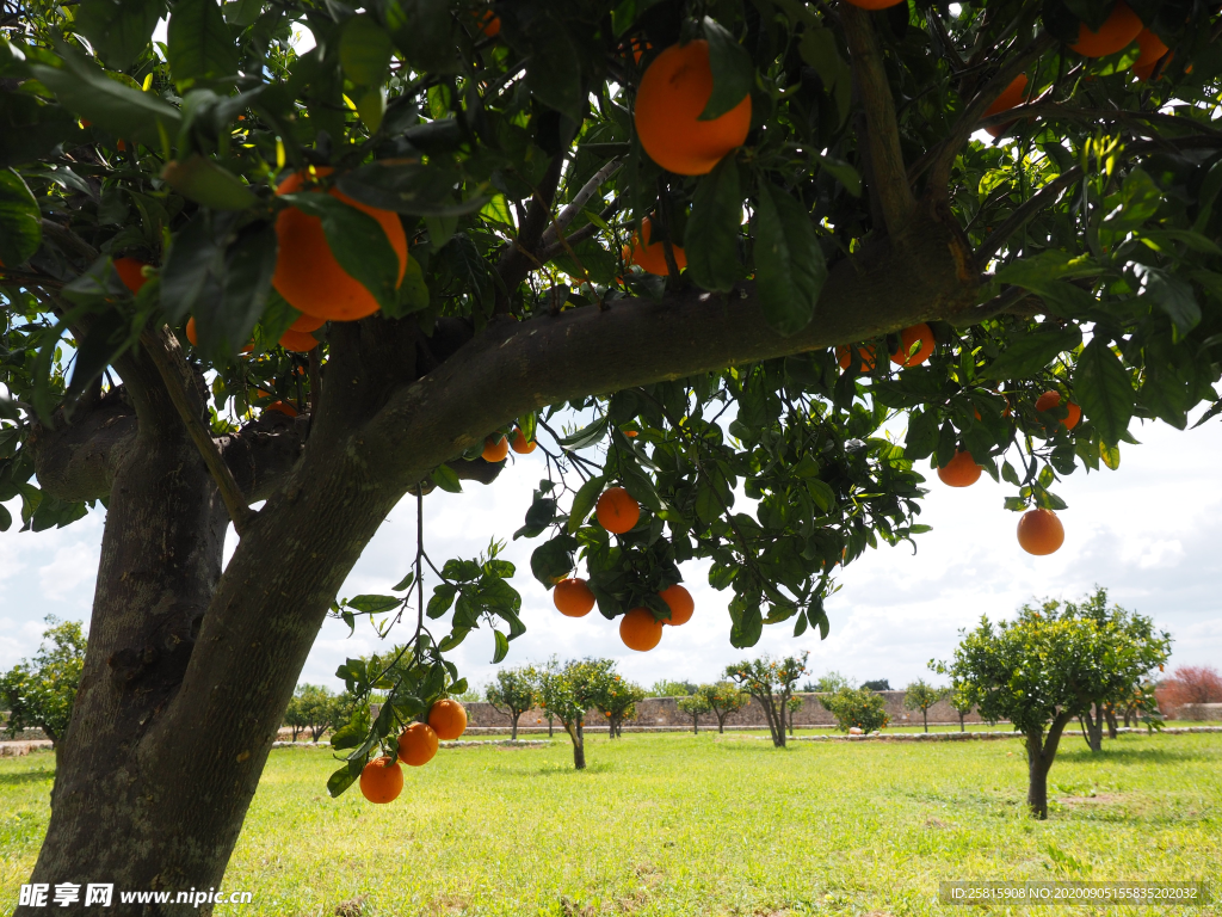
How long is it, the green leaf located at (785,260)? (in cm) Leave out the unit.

8.9

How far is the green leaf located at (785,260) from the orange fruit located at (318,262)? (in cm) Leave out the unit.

27.2

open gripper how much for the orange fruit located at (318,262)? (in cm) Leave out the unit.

7.7

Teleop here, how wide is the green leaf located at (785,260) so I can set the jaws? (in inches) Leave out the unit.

1.6

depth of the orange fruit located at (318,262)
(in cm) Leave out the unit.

48.4

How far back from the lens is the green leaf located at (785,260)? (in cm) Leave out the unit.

54.5

